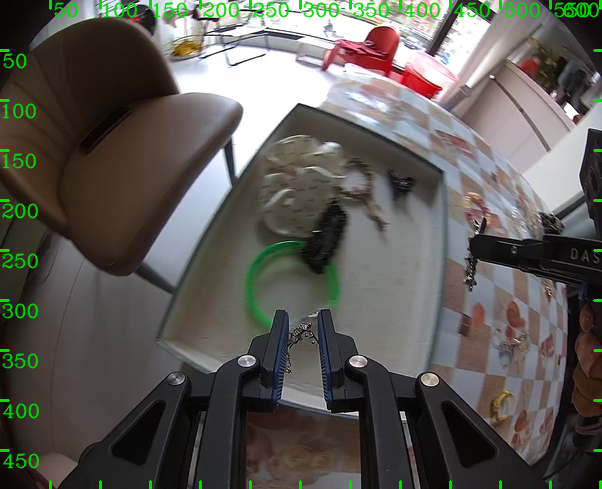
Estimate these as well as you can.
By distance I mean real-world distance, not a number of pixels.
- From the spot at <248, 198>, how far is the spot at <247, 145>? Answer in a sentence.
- I'd say 92.5 centimeters.
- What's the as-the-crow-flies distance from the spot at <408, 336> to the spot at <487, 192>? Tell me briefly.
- approx 34.0 centimeters
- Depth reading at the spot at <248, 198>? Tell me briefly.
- Approximately 21.5 centimeters.
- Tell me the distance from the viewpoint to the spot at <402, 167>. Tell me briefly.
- About 27.0 centimeters from the camera.
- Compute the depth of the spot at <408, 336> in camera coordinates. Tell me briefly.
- Maybe 20.1 centimeters.
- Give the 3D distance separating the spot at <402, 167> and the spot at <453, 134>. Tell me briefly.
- Roughly 24.6 centimeters in a straight line.
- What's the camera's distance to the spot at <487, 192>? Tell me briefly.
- Somewhere near 32.4 centimeters.
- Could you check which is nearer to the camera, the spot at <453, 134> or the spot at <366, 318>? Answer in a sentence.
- The spot at <366, 318> is nearer the lens.
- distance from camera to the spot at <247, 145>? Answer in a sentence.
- I'd say 98.5 centimeters.
